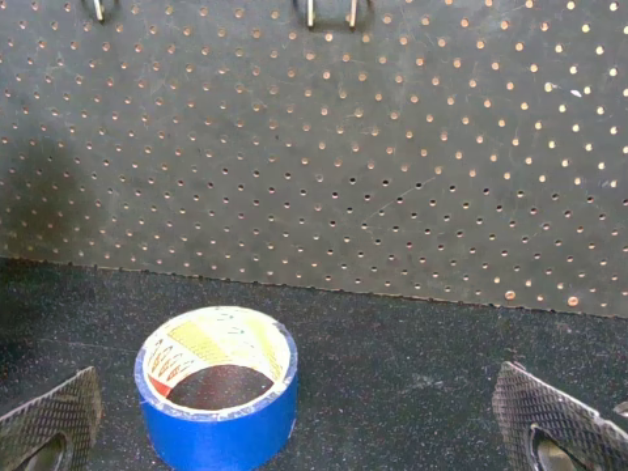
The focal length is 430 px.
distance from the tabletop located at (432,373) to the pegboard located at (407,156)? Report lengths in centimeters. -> 16
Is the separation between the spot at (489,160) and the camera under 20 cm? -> nope
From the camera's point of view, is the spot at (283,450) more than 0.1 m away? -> yep
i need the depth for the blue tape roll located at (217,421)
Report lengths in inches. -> 8
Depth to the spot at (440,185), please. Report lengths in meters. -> 0.33
